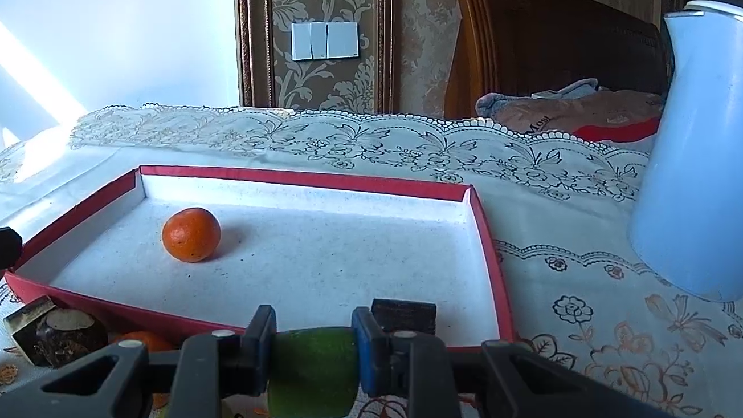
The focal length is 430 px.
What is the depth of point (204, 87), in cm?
94.9
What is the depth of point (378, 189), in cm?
35.6
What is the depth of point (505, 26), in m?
1.111
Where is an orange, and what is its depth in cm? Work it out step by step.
Location: (191, 234)
Opposite edges: (179, 211), (203, 260)
Size in the image = sqrt((203 - 179)^2 + (260 - 211)^2) = 55 px
Physical size ≈ 4.0 cm
Distance from the camera = focal length * physical size / size in the image = 430 * 4.0 / 55 = 31.3 cm
